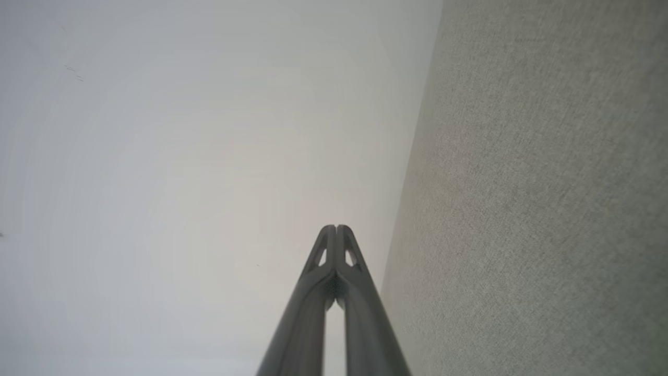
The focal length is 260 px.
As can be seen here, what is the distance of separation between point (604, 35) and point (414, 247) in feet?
0.90

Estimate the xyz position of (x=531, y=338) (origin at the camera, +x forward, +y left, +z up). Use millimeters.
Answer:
(150, -119, -90)

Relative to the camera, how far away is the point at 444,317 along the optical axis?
9.88 inches

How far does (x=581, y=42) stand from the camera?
12.0 centimetres

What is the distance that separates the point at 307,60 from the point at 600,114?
45.3cm

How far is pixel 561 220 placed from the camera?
0.432 feet

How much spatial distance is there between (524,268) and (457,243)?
0.246ft

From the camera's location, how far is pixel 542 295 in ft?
0.47

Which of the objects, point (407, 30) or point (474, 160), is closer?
point (474, 160)

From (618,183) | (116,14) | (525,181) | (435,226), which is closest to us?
(618,183)

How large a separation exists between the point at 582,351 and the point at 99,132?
2.319ft

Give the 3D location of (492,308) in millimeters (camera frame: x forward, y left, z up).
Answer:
(184, -116, -87)

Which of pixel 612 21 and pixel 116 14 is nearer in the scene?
pixel 612 21

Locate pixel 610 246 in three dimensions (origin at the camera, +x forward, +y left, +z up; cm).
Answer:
(10.7, -12.2, -2.5)

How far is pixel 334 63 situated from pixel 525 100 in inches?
15.46

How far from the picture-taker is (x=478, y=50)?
0.21 meters

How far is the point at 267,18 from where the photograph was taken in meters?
0.45

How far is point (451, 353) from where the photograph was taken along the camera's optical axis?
237 mm

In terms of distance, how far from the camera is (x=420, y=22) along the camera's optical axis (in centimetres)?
46.1

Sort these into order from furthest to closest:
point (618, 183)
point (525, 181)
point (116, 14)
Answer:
point (116, 14), point (525, 181), point (618, 183)

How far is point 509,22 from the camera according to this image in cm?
17.2

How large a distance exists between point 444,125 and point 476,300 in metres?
0.17
